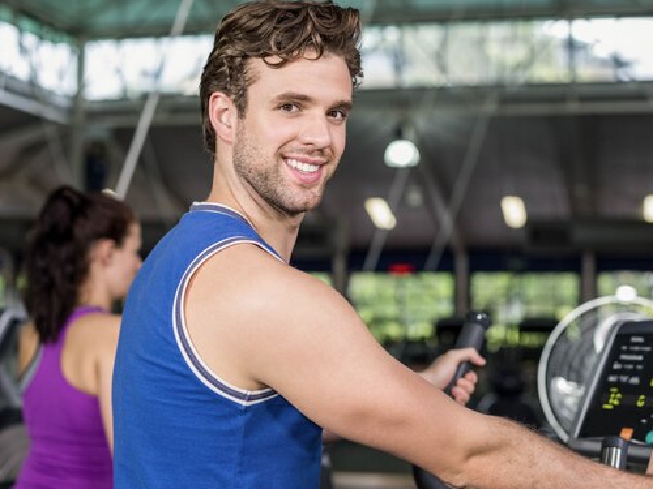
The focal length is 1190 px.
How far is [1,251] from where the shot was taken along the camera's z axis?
1997 cm

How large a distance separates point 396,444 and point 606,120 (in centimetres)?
1554

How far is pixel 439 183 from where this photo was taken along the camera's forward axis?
60.1ft

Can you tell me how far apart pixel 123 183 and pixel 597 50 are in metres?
10.3

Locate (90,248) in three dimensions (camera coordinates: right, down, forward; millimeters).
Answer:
(-489, 8, 2486)

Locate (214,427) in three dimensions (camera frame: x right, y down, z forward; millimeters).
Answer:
(-112, 184, 1200)

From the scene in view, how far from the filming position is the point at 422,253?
66.3 ft

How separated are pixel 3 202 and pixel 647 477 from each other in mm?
19219

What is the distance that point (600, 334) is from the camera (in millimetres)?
2674

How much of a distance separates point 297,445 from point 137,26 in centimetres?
1525

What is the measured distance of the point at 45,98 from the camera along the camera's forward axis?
16040 mm

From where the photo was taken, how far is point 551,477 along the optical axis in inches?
48.1

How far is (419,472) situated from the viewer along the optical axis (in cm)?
165

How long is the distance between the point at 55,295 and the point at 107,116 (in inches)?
592

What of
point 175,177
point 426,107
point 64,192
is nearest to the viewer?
point 64,192

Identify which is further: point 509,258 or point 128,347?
point 509,258

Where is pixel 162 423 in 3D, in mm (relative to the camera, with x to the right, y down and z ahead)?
(-170, 186, 1241)

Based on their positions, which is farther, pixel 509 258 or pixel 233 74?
pixel 509 258

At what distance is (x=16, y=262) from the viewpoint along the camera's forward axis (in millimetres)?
19693

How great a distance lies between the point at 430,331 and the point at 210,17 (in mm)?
7608

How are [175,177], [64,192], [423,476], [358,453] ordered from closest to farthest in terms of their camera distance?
[423,476] → [64,192] → [358,453] → [175,177]

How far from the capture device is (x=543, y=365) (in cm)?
268
